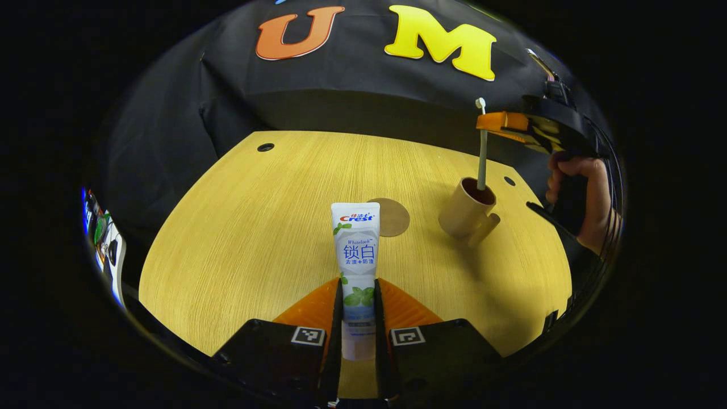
Point 493,156 from point 445,253, distance? (in centimeters) Round it.
About 61 centimetres, straight-line.

How far is point 252,295 from me, looking through this camera? (in centimeters) Round it.
Looks like 20 centimetres.

Camera distance of point 445,253? (in centimeters) Round it.
29 centimetres from the camera.

